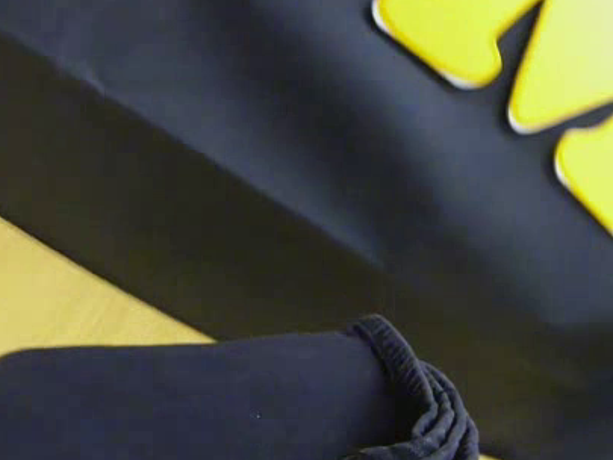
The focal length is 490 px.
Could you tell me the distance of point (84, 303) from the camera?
39.7cm

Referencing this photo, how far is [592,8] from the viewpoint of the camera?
0.288 meters

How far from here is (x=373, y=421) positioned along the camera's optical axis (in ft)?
0.477

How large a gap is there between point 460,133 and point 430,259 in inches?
4.57

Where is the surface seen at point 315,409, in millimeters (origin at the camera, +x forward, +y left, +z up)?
(146, -1, -65)

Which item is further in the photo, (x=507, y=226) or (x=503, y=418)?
(x=503, y=418)

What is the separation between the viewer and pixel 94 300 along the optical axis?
402 millimetres

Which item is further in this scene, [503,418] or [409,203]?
[503,418]

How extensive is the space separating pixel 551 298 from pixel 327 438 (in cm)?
34.7

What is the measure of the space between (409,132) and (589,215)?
0.186m

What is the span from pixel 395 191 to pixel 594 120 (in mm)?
176

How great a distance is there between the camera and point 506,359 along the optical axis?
0.439m

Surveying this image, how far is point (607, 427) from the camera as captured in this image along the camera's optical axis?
522 millimetres

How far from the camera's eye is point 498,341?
0.426 metres

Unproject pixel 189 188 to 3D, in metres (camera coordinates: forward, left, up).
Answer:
(0.348, 0.086, 0.036)

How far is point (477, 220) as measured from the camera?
1.191 feet

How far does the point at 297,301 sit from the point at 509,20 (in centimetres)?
29.9

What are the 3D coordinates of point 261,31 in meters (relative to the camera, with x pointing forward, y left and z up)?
(0.304, 0.037, 0.152)

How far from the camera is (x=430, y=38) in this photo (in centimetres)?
30.5

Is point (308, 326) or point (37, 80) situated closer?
point (37, 80)

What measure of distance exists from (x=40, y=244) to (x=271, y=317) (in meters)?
0.218
